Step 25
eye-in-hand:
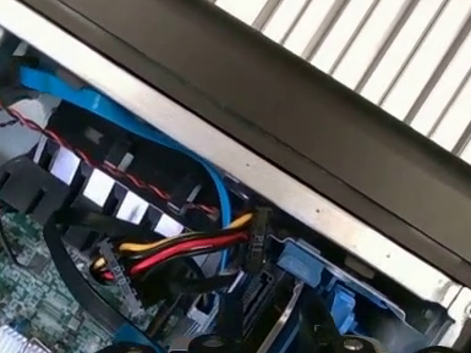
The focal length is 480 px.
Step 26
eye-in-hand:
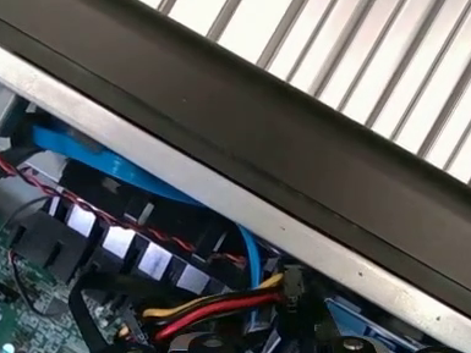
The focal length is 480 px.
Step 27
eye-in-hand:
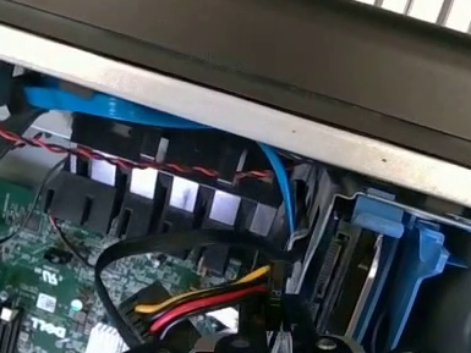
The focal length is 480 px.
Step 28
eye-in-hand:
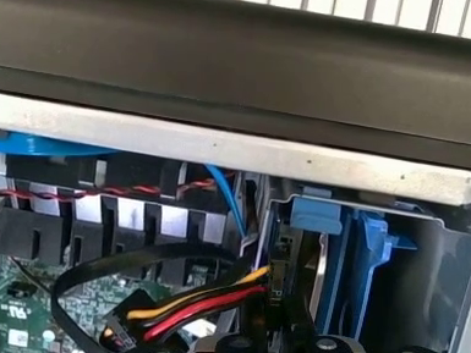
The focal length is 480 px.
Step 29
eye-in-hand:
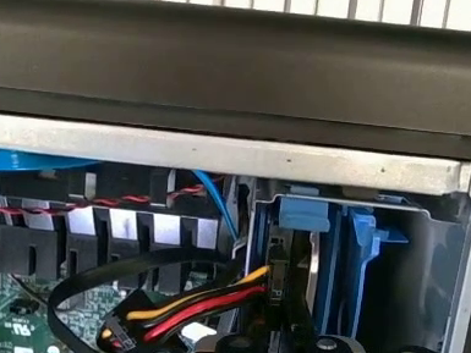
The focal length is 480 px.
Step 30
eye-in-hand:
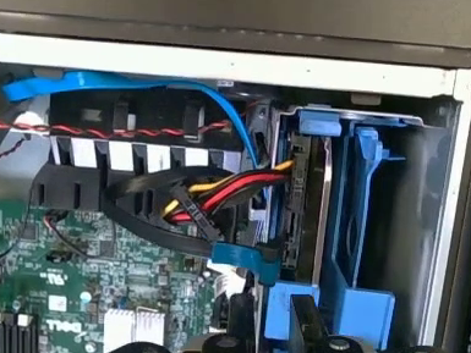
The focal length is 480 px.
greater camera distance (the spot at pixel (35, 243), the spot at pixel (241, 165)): spot at pixel (35, 243)
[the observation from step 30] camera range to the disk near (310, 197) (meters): 0.205
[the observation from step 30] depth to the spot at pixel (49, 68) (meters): 0.190
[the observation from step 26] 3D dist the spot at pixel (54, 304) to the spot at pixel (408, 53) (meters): 0.291
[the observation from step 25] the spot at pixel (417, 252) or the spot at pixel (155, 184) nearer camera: spot at pixel (417, 252)
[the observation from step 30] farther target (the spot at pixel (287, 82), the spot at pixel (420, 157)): spot at pixel (420, 157)
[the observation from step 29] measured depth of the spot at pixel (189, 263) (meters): 0.240
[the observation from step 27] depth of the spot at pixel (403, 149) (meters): 0.144
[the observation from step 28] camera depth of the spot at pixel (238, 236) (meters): 0.224
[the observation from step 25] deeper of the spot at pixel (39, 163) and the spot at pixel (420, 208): spot at pixel (39, 163)
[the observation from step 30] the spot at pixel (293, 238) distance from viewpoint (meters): 0.210
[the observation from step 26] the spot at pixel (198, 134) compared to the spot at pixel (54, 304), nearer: spot at pixel (198, 134)
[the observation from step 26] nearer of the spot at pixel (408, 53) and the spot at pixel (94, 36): spot at pixel (94, 36)
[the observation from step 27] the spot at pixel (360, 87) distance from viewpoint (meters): 0.141
